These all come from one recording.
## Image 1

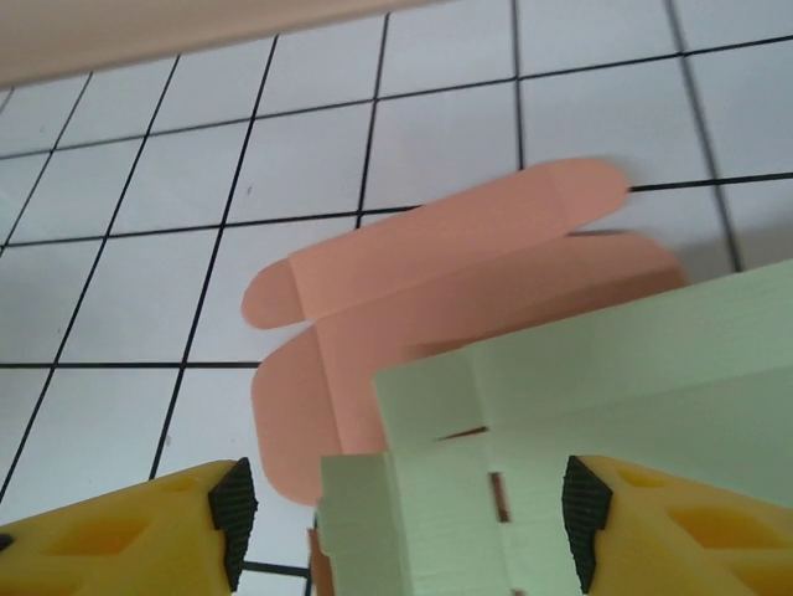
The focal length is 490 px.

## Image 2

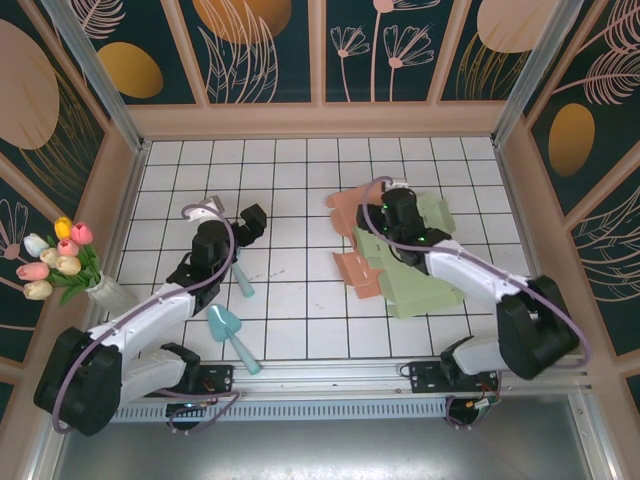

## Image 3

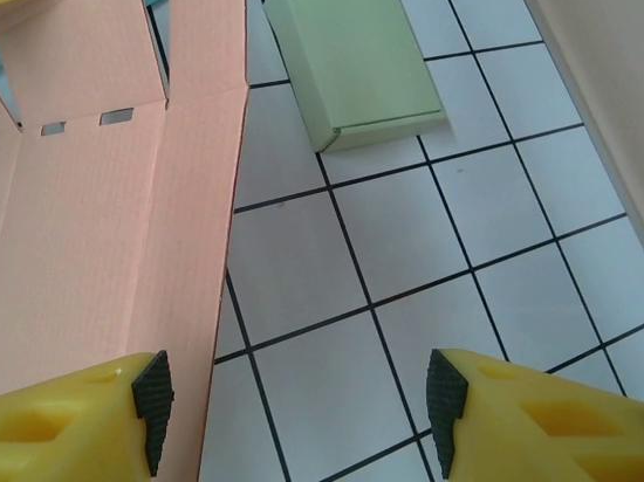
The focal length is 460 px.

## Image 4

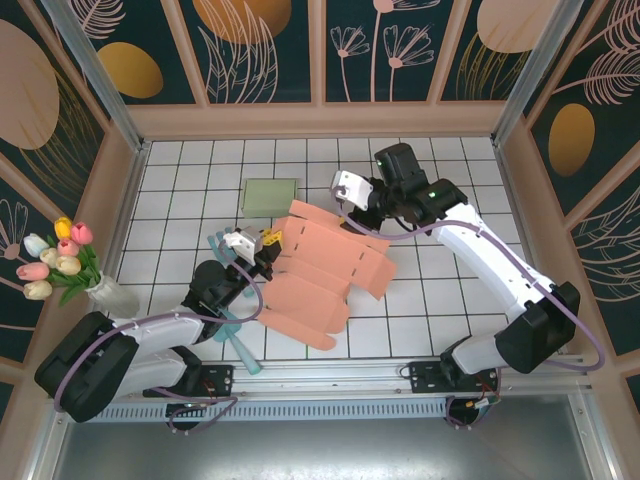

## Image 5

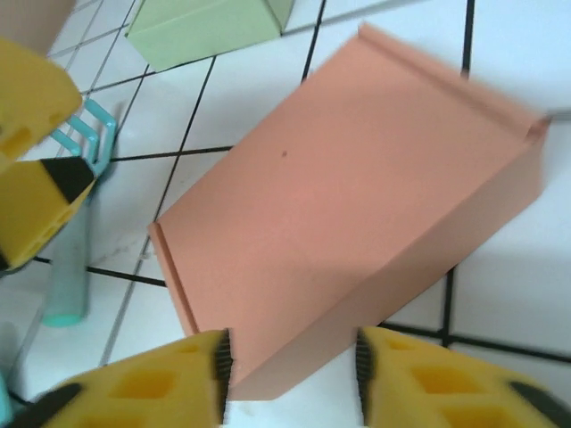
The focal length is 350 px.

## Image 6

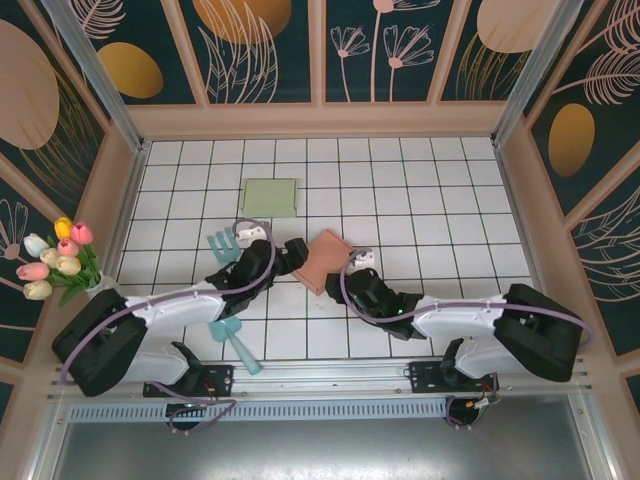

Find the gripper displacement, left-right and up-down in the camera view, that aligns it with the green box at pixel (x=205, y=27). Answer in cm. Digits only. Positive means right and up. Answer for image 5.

[-6.7, 8.4]

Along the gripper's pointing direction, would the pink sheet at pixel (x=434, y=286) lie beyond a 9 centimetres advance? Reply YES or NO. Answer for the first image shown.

YES

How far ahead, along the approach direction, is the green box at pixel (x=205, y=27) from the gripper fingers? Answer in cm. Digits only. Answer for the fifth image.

25.0

